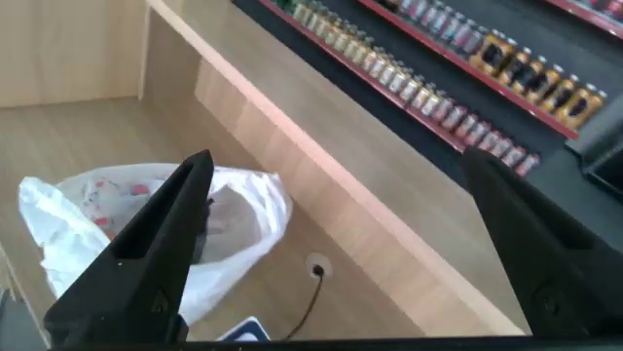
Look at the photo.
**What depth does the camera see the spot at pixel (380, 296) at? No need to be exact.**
58cm, roughly.

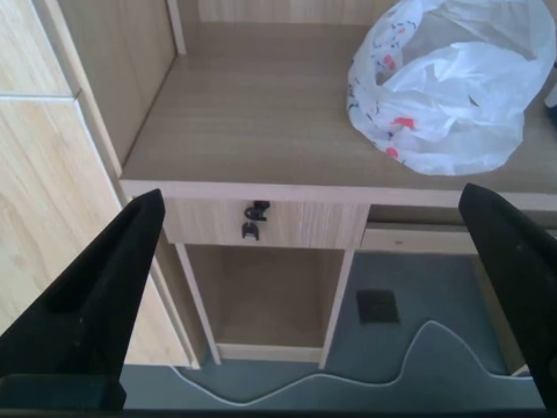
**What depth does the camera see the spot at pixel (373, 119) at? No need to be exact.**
46cm, roughly.

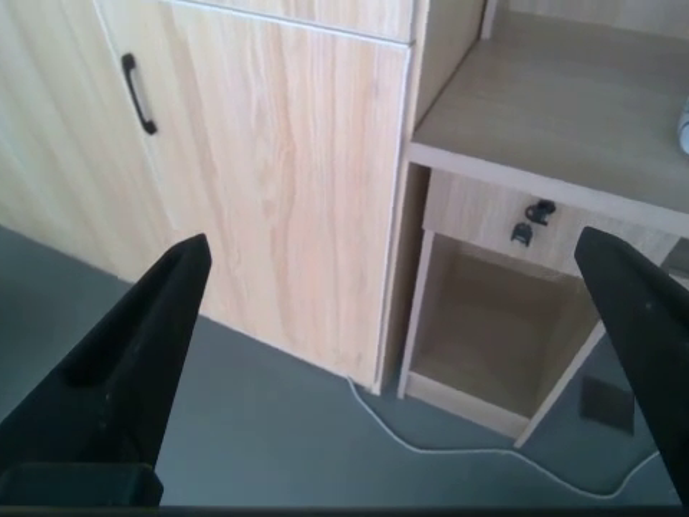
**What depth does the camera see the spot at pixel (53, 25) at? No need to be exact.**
66cm, roughly.

